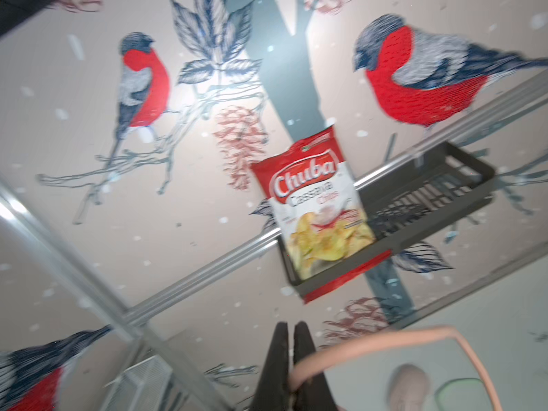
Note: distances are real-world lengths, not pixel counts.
distance from point [164, 102] to point [309, 38] is roughly 30.2 cm
Relative to the camera, point [106, 374] sits at a depth of 51.3 cm.
The scene depth at point [197, 45] is 43.4 cm.
The distance from the camera to point [308, 305] is 64.0 cm.
Looking at point [279, 297] and point [309, 38], the one further back is point [279, 297].
The depth of point [164, 102] is 46.2 cm.
Point [320, 315] sits 65.2 cm from the camera.
distance from point [320, 315] to point [197, 45] is roughly 66.8 cm
